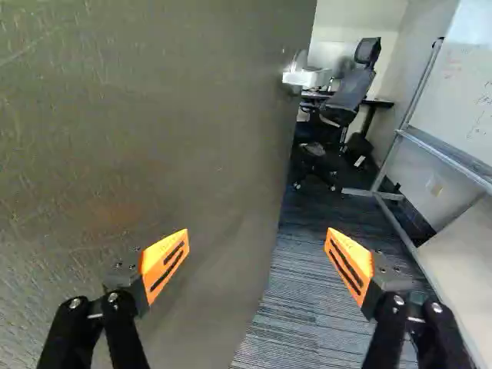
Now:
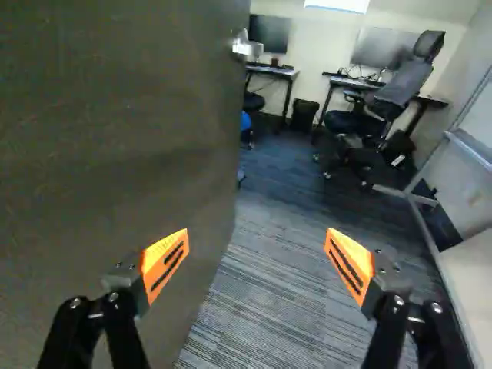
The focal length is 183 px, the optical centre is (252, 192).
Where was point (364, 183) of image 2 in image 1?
[333, 188]
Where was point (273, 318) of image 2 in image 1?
[260, 368]
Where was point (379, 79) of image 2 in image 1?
[328, 88]
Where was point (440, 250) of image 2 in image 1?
[416, 245]
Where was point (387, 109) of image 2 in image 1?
[341, 115]
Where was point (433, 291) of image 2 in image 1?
[421, 290]
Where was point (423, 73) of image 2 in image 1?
[367, 78]
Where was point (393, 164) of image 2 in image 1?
[356, 165]
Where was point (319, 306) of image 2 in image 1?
[309, 338]
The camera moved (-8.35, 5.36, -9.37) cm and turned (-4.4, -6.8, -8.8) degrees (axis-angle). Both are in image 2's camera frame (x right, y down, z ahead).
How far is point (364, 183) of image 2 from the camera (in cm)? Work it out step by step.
In image 1: (333, 188)
Lens distortion: small
Without the rotation = (333, 188) rotated by (4.4, 6.8, 8.8) degrees = (361, 188)
Shift in y = 188 - 183 = 5 px, too small to triangulate
Estimated depth ≈ 180.9 cm
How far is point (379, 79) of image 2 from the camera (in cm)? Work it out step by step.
In image 1: (328, 88)
Lens distortion: small
Without the rotation = (328, 88) rotated by (4.4, 6.8, 8.8) degrees = (378, 77)
Shift in y = 77 - 79 = -2 px, too small to triangulate
Estimated depth ≈ 223.6 cm
